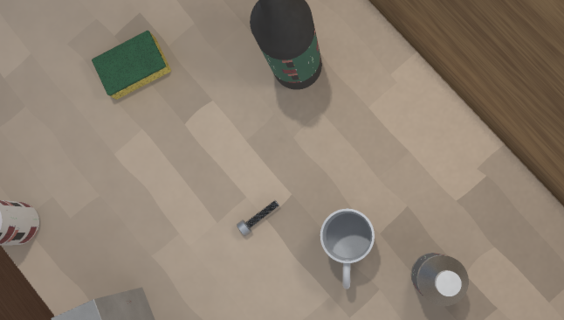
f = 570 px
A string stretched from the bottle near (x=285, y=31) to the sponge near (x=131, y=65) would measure 31.7 cm.
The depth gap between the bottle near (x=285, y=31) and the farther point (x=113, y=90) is 21.6 cm.
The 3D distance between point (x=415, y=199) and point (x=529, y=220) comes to 16.5 cm.
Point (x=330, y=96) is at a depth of 86.2 cm.
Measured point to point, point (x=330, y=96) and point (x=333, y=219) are 18.6 cm apart.
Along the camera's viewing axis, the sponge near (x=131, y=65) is 87.8 cm out.
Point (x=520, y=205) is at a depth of 80.5 cm.
